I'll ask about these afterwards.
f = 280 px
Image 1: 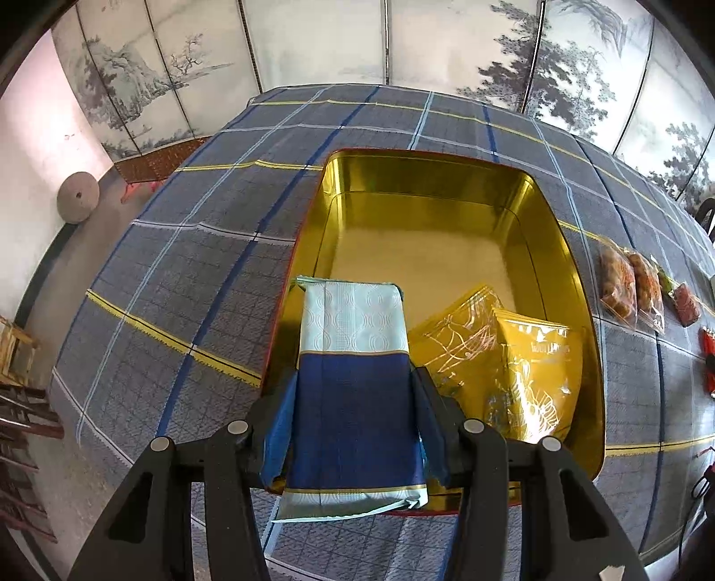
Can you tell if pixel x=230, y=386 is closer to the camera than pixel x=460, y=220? yes
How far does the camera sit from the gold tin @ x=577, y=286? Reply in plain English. Depth: 0.131 metres.
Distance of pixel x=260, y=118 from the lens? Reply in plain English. Close to 0.363 metres.
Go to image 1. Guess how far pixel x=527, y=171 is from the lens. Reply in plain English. Roughly 0.263 metres from the viewpoint.
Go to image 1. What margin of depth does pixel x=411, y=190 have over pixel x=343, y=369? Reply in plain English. Roughly 0.118 metres farther from the camera.
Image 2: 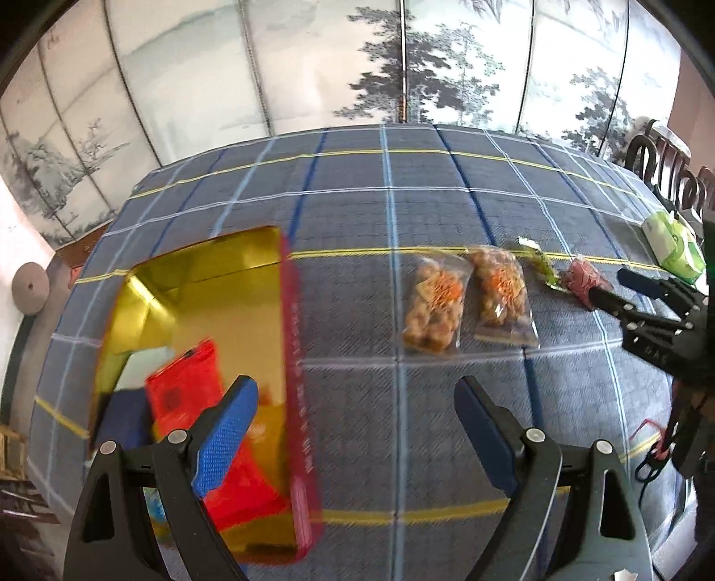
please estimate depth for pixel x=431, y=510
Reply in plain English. 0.132 metres, roughly.
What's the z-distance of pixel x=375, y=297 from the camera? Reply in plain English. Somewhere near 0.223 metres.
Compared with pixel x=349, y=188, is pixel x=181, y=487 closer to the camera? yes
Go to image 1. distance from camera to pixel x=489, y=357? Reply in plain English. It's about 0.122 metres away.
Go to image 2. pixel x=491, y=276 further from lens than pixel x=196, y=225 no
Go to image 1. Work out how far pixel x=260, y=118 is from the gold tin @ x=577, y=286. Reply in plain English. 0.481 metres
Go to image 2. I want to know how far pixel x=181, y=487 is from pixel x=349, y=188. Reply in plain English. Straight line: 0.327 metres.
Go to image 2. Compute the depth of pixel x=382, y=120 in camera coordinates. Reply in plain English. Around 0.796 metres.
